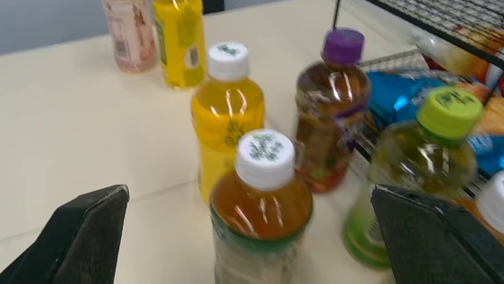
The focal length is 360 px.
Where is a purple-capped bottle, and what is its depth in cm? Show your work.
Position in the image: (333, 89)
Opposite edges: (298, 109), (366, 111)
Apparent span = √((366 - 298)² + (111 - 109)²) = 68 px
True span ≈ 5.5 cm
Distance = focal length × true span / apparent span = 360 × 5.5 / 68 = 29.1 cm
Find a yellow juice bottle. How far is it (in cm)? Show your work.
Position in the image: (179, 23)
Opposite edges: (156, 26), (202, 22)
Apparent span = √((202 - 156)² + (26 - 22)²) = 46 px
True span ≈ 5.7 cm
Distance = focal length × true span / apparent span = 360 × 5.7 / 46 = 44.6 cm
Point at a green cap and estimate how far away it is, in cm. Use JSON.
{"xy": [450, 111], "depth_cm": 20.2}
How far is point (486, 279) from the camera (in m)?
0.060
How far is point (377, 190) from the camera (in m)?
0.101
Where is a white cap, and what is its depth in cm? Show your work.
Position in the image: (266, 156)
Opposite edges: (265, 129), (265, 190)
Apparent span = 190 - 129 = 61 px
True span ≈ 3.4 cm
Distance = focal length × true span / apparent span = 360 × 3.4 / 61 = 20.1 cm
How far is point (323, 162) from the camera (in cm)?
32.6
